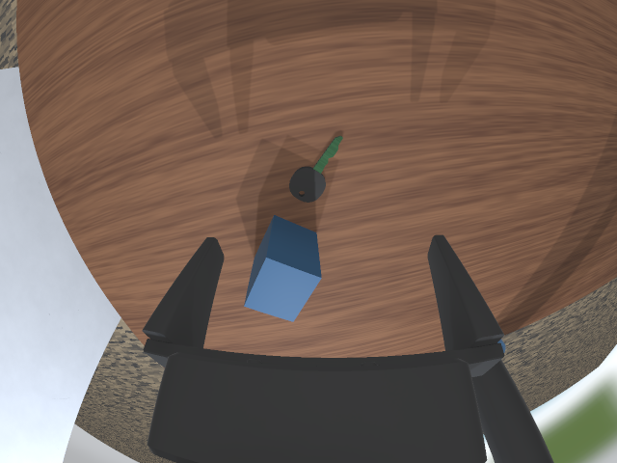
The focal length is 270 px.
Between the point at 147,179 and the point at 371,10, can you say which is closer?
the point at 371,10

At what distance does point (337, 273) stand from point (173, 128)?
0.161 metres

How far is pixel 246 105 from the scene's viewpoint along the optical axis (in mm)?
152

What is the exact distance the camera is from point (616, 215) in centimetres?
19.5

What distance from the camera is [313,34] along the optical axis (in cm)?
13.1

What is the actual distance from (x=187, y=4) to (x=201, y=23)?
0.062 feet

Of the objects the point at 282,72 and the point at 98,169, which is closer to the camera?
the point at 282,72

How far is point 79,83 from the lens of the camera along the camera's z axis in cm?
13.1

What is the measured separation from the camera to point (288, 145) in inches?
6.49

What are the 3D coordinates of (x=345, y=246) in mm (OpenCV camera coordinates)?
(28, 11, 203)

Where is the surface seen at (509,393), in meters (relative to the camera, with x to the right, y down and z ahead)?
(0.216, 0.183, 0.207)

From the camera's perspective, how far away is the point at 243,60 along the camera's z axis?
0.138m

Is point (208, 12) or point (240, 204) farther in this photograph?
point (240, 204)

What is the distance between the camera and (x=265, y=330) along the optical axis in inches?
9.71

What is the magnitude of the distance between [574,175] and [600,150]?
0.053 metres

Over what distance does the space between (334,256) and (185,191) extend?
0.119 meters

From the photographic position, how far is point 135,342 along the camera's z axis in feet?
3.928
